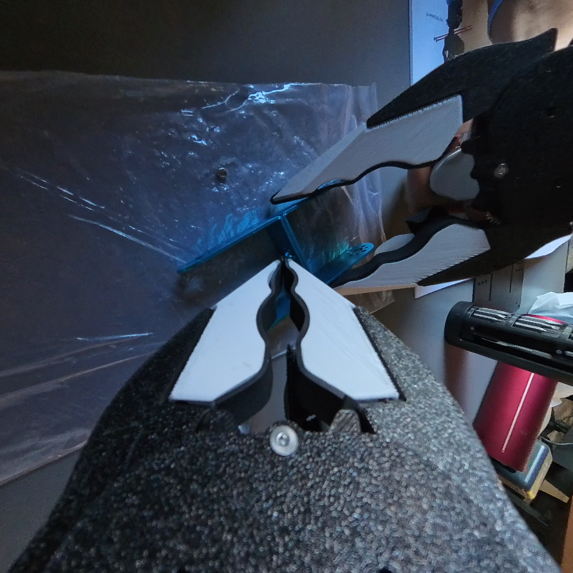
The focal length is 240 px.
(1) Depth to the red cylinder at (514, 415), please. Report lengths in cm. Just the number.
Solution: 31.1
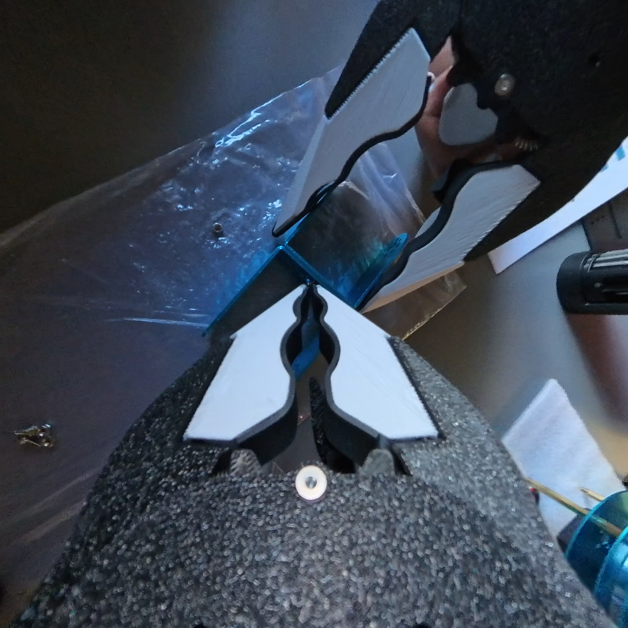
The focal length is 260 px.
(2) Depth to the bracket at (333, 258), please. Report lengths in cm. Just the number.
Solution: 17.6
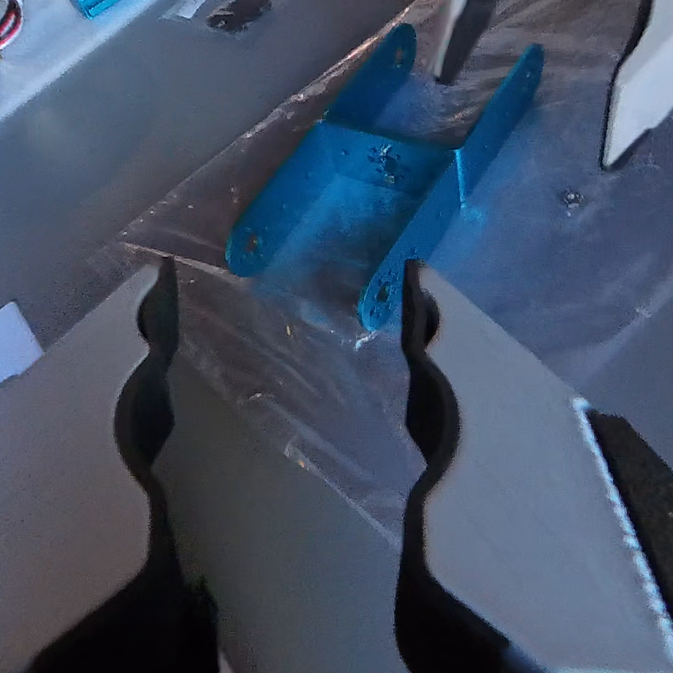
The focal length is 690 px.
(3) Depth to the blue H-shaped metal bracket at (376, 187), please. Report lengths in cm. Just the number.
Solution: 26.0
